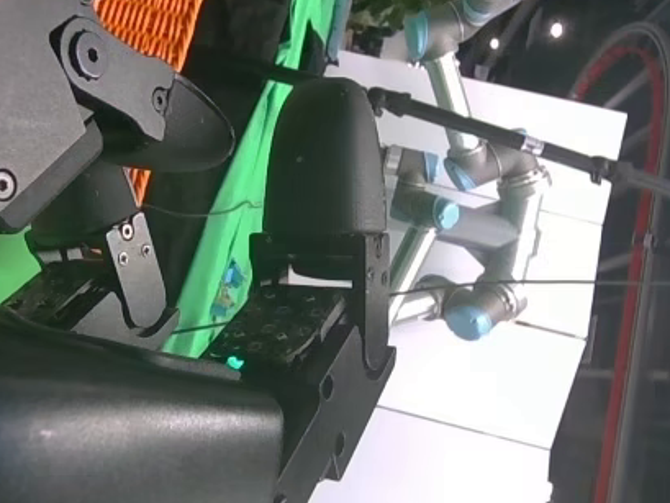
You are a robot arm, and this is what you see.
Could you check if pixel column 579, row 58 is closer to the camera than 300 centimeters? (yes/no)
No
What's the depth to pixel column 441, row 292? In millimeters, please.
It's roughly 1774 millimeters from the lens.
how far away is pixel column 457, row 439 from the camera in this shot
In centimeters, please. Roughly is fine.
Pixel column 457, row 439 sits about 201 centimeters away.
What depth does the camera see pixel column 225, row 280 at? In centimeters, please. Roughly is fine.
98 centimeters.
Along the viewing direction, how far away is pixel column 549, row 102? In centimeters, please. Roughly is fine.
200 centimeters.
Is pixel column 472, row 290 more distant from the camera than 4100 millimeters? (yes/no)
No
